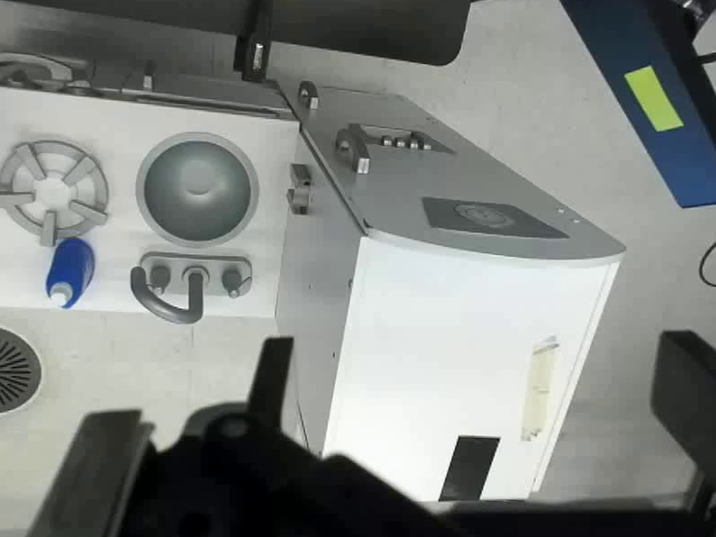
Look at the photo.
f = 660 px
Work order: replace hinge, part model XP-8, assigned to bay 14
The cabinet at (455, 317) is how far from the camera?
23.1 inches.
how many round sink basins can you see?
one
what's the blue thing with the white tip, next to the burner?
a small blue bottle
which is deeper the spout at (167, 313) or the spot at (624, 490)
The spot at (624, 490).
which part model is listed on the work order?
The work order lists part model XP-8.
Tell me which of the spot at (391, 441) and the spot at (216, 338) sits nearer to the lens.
The spot at (391, 441).
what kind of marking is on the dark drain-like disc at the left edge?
radial slots or lines
